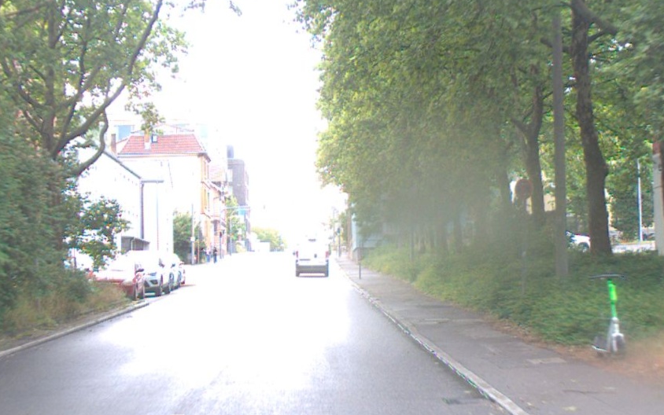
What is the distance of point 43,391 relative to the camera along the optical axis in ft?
46.3

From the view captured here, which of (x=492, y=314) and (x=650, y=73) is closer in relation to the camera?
(x=650, y=73)

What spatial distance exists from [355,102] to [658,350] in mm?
22247

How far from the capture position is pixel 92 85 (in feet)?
110

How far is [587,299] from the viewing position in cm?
2125

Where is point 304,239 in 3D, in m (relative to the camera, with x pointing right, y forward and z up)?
(-1.69, 76.71, -1.85)

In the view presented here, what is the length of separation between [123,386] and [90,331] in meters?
10.7

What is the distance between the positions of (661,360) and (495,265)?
19.4 meters

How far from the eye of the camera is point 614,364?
16568mm

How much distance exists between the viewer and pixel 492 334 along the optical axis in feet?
75.5

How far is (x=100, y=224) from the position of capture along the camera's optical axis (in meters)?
36.0

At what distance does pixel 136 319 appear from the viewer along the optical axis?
29467 millimetres

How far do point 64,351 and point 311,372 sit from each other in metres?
5.19

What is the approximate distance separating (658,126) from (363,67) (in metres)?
14.9

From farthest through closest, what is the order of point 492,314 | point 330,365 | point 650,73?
point 492,314 > point 650,73 > point 330,365

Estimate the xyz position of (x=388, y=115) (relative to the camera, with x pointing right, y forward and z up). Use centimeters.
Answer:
(160, 3606, 246)

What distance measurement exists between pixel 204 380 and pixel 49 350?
583 centimetres

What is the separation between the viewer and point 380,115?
35932mm

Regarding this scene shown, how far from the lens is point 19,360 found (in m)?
18.7

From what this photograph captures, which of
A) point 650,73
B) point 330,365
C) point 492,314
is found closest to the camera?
point 330,365

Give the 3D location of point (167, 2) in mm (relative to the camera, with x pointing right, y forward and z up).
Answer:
(-4789, 37262, 5685)

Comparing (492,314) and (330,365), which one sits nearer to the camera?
(330,365)
